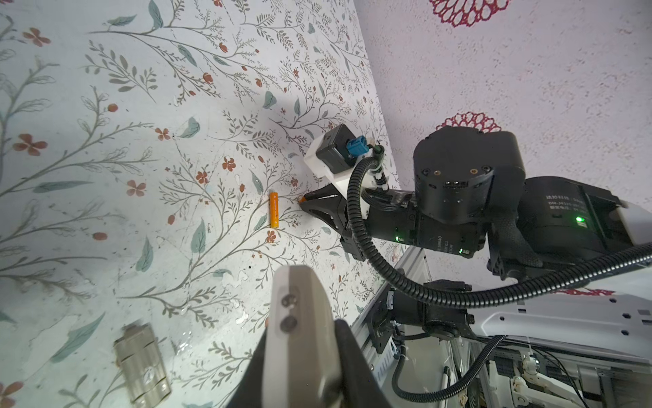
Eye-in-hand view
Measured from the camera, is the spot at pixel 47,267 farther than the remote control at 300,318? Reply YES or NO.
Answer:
YES
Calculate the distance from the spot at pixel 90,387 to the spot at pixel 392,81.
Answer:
806mm
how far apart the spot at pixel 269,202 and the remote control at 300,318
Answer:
234mm
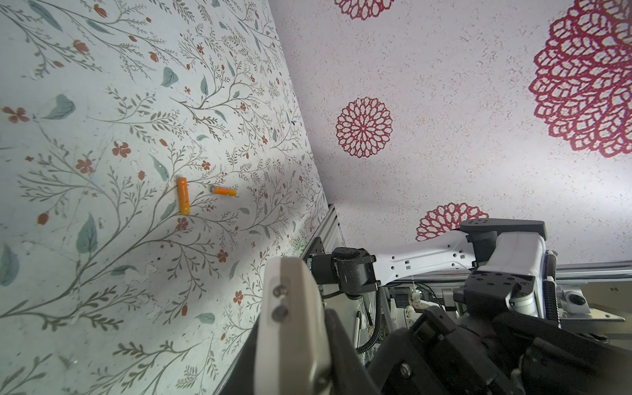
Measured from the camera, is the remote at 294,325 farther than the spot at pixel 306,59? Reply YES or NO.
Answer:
NO
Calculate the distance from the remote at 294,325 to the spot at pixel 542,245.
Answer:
476mm
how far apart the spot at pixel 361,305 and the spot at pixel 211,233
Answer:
700mm
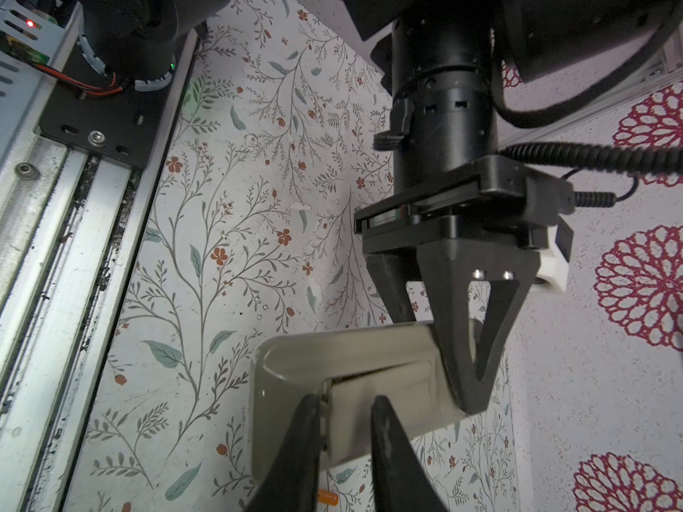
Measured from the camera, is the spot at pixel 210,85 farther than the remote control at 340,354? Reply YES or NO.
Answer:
YES
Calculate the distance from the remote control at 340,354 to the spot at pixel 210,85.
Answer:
330mm
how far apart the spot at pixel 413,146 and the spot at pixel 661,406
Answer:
680mm
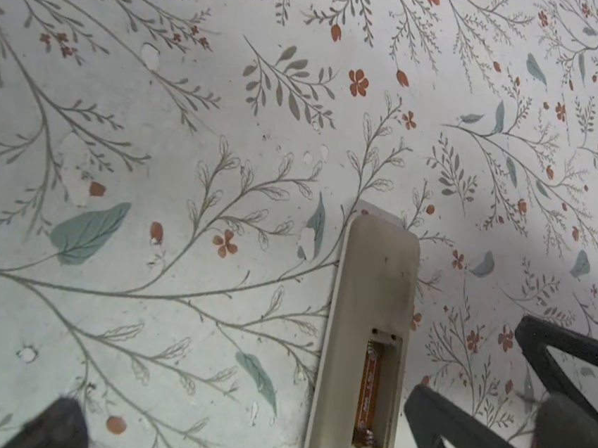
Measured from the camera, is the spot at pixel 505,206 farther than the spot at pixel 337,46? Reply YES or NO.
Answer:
YES
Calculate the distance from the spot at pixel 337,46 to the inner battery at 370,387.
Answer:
178mm
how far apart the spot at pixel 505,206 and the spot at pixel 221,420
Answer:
246mm
